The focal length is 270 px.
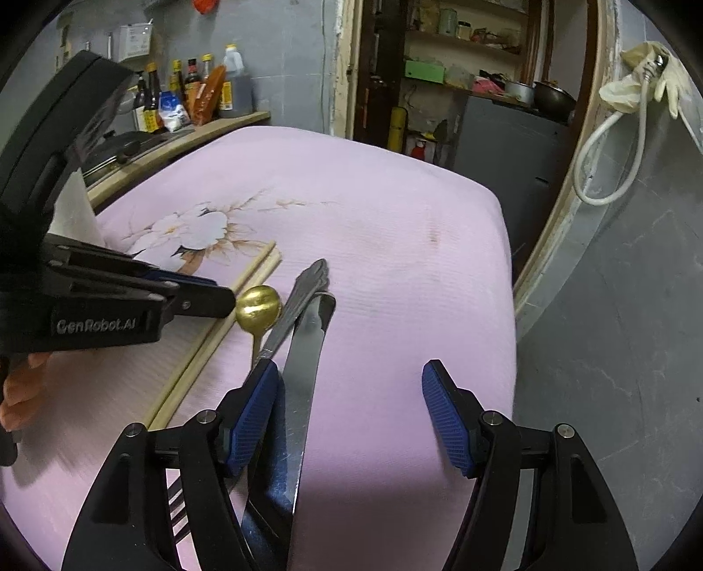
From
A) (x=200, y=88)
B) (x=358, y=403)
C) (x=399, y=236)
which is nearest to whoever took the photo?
(x=358, y=403)

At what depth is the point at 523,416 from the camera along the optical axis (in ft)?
2.331

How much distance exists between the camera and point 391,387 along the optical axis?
122 mm

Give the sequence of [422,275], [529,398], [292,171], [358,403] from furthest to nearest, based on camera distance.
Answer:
[529,398]
[292,171]
[422,275]
[358,403]

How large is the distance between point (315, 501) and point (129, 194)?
1.403 feet

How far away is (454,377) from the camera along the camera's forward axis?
0.416 ft

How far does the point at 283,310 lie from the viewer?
0.494 feet

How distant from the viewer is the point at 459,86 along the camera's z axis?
128.2cm

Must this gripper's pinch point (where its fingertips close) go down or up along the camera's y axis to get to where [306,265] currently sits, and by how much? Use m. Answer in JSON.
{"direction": "up", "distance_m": 0.056}

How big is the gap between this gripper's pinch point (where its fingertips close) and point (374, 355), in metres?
0.014

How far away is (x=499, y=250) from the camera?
0.217m

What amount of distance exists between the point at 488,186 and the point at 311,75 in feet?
2.633

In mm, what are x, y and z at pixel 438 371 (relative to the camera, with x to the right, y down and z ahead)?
(37, 32, 103)

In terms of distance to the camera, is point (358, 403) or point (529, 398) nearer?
point (358, 403)

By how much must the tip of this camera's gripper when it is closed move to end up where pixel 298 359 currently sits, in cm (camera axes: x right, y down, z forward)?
(-2.6, -0.4, 0.1)

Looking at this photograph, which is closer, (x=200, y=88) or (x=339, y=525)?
(x=339, y=525)

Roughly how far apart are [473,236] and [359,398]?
0.177 meters

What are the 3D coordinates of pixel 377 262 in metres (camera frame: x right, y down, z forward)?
(0.020, -0.021, 0.186)

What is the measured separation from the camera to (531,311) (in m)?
0.841

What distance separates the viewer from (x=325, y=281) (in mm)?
169

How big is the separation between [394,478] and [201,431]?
7.7 cm

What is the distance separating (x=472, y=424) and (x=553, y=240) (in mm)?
862

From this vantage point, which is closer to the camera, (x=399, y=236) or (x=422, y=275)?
(x=422, y=275)

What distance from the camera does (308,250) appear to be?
19.5 centimetres

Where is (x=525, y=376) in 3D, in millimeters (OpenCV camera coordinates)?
(652, 305, 807)

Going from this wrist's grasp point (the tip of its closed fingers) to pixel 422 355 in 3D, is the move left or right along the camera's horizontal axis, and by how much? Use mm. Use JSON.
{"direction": "right", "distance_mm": 38}

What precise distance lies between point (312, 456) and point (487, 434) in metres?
0.070
